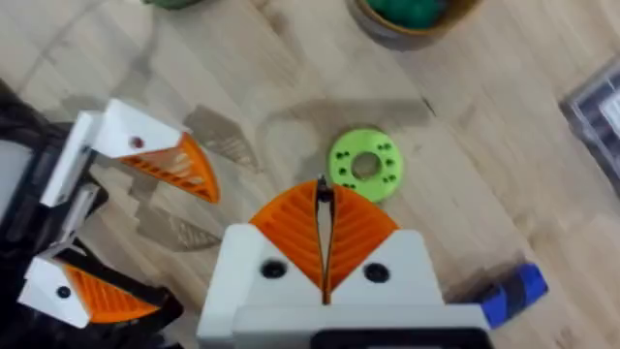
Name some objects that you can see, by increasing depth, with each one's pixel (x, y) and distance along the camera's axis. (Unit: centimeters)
- clear plastic box: [592, 111]; 39.7 cm
- green round disc: [369, 163]; 43.5 cm
- blue plastic object: [525, 285]; 44.0 cm

